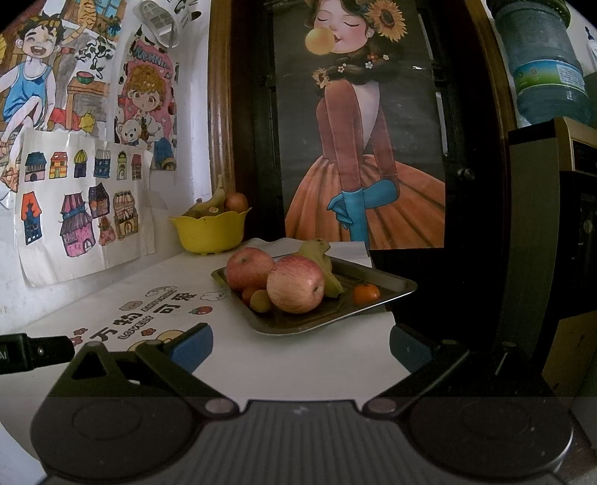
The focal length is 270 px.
1. How far does pixel (531, 262) lie from the point of view of this shot, in cm? Number only.
55.4
2. 48 centimeters: is pixel (185, 127) farther than that from the camera? Write 1 for yes and 0 for no.
1
3. Q: distance between pixel (531, 262) and pixel (136, 180), in cm? Number only.
102.6
4. Is pixel (429, 133) located more distant from the camera compared to pixel (329, 379)? Write 1 for yes and 0 for no.
1
5. Out of pixel (136, 180) and pixel (203, 35), which one is the farther away?
pixel (203, 35)
6. what depth is pixel (250, 369) at
Measure in cm. Number only.
21.8
7. If I drew a straight line from pixel (329, 379) to pixel (203, 35), how long would it be, in cm? Number only.
106.1
8. What is the distance between pixel (250, 369) and pixel (429, 133), measured point to point, in cm? Number only.
99.4
